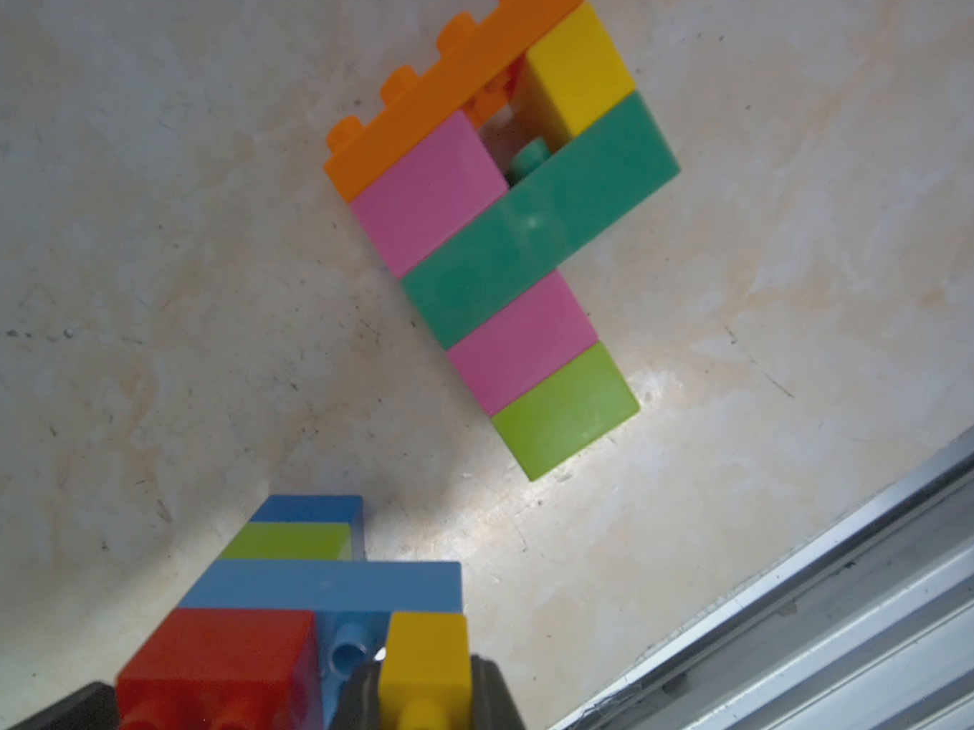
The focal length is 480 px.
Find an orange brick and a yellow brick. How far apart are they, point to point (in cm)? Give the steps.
Orange brick: at (466, 80), depth: about 10.0 cm
Yellow brick: at (428, 680), depth: about 7.5 cm
Offset in the image plane: about 10.3 cm
Depth offset = 10.0 - 7.5 = 2.5 cm
Distance = sqrt(offset in the image plane^2 + depth offset^2) = sqrt(10.3^2 + 2.5^2) = 10.6 cm
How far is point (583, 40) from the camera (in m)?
0.10
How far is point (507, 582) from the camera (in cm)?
16.1
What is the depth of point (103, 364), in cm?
15.1
